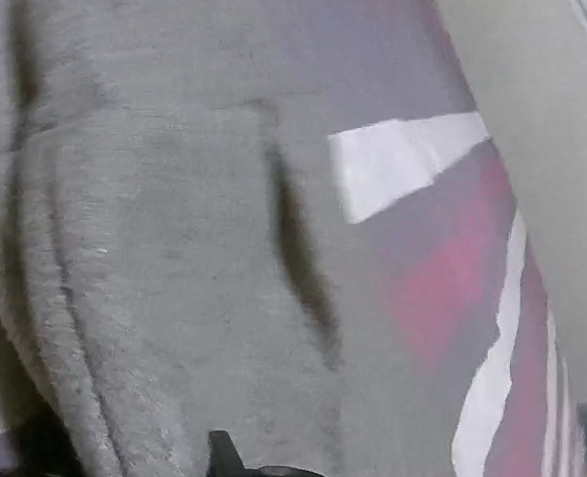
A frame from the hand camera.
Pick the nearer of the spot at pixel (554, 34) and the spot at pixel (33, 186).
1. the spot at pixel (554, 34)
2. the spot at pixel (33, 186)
2
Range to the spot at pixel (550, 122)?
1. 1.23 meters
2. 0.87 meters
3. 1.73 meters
3
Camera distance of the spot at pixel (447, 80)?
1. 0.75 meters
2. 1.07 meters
1
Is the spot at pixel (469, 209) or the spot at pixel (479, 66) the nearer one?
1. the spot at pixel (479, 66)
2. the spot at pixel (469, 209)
2
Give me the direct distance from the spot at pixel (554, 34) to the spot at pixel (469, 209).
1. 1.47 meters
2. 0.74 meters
1
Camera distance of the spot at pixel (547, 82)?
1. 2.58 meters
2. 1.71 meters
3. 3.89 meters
2
